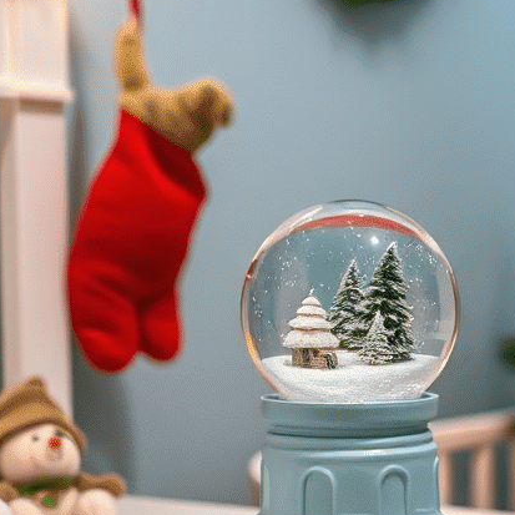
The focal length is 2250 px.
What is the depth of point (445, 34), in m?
1.824
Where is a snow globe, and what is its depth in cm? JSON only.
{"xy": [347, 397], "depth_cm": 105.6}
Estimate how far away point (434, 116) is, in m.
1.812
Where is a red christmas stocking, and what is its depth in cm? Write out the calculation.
Location: (141, 216)
Edges: (111, 372), (137, 26)
Size in pixels = sqrt((137 - 111)**2 + (372 - 26)**2) = 347 px
Real size ~ 19.7 cm
Depth = focal length * real size / size in pixels = 2250 * 19.7 / 347 = 127.7 cm
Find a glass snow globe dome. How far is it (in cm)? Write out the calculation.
Location: (349, 306)
Edges: (240, 309), (457, 303)
Size in pixels = sqrt((457 - 240)**2 + (309 - 303)**2) = 217 px
Real size ~ 10.3 cm
Depth = focal length * real size / size in pixels = 2250 * 10.3 / 217 = 106.8 cm
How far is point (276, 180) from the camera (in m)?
1.604
